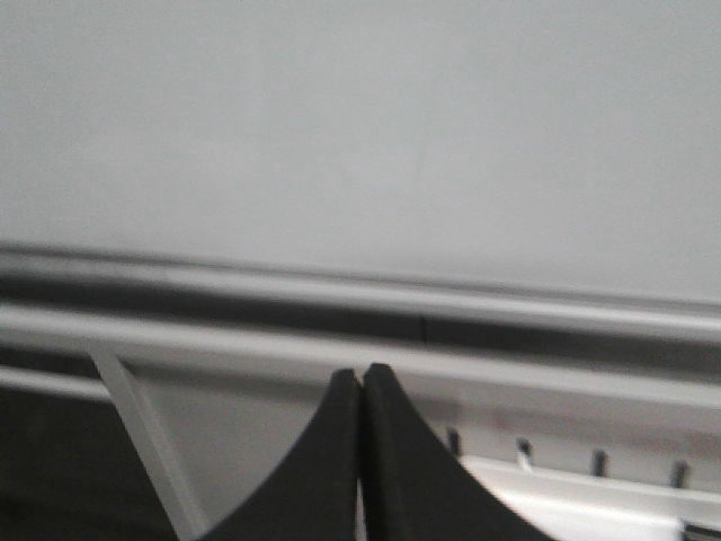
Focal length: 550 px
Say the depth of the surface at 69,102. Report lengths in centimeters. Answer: 27.8
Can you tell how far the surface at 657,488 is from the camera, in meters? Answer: 0.334
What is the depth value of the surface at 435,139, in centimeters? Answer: 24.5
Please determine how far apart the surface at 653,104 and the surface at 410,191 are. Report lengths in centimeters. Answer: 10.5
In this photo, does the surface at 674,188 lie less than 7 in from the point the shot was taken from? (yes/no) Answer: no
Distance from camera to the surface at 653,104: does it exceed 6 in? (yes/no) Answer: yes
